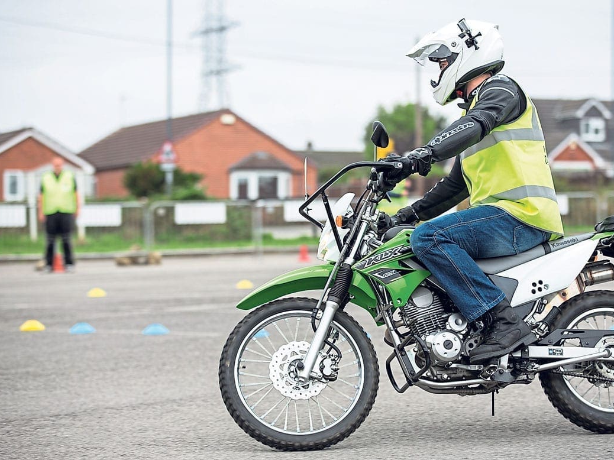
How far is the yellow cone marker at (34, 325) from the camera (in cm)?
1010.9
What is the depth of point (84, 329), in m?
9.84
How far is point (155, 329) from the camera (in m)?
9.61
